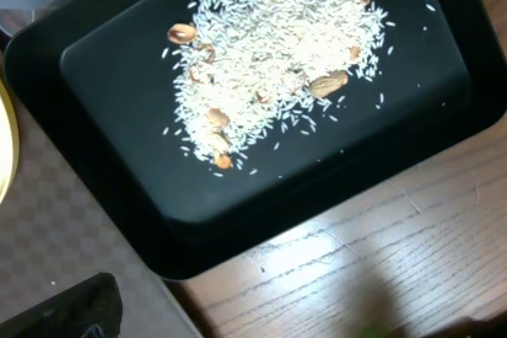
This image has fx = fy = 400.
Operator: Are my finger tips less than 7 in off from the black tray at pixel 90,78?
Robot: no
